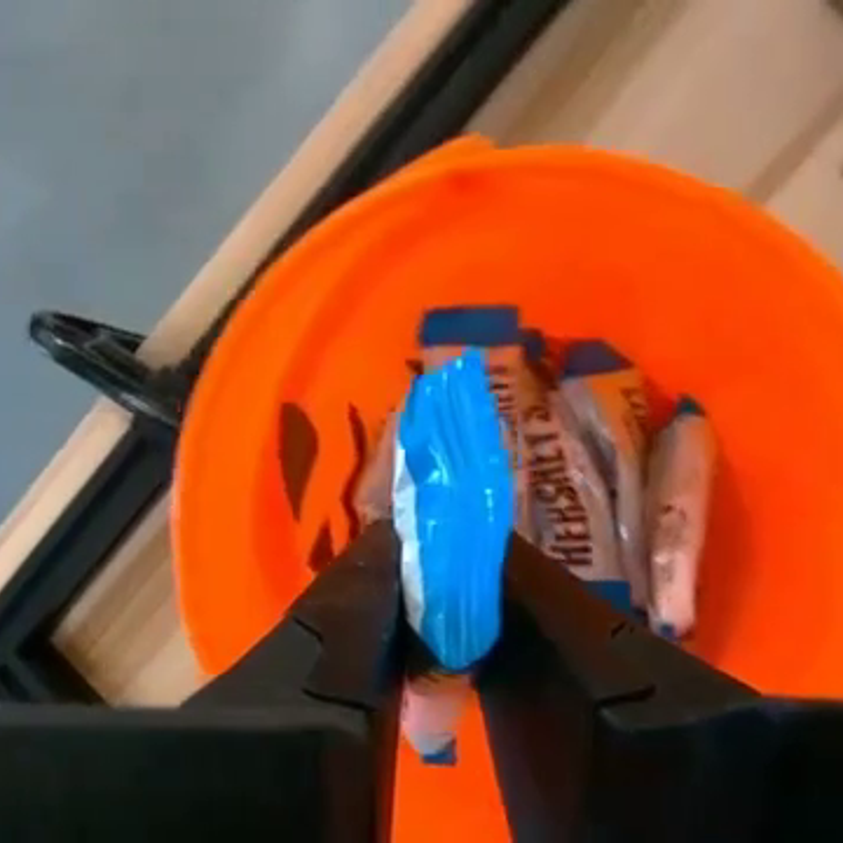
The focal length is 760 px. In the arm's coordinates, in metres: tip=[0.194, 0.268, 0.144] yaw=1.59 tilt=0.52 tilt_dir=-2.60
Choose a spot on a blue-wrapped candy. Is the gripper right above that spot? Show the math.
Blue-wrapped candy: pixel (457, 521)
Spot straight below the gripper: (529, 523)
Offset right in the image: about 0.008 m, ignoring height (the point only appears left of the landing spot because of the viewpoint)
Offset up in the image: about 0.006 m
Image right, in the arm's axes = (cos(yaw), sin(yaw)) = (cos(1.59), sin(1.59)) = (-0.019, 1.000)
Image up, in the arm's axes = (-sin(yaw), cos(yaw)) = (-1.000, -0.019)
Move = offset right * image right + offset up * image up = 0.008 * (-0.019, 1.000) + 0.006 * (-1.000, -0.019) = (-0.006, 0.008) m
New position = tip + move = (0.194, 0.268) + (-0.006, 0.008) = (0.188, 0.276) m
Length of the move = sqrt((-0.006)^2 + 0.008^2) = 0.010 m
Lined up (within 0.02 m)? 0.010 < 0.02, so yes
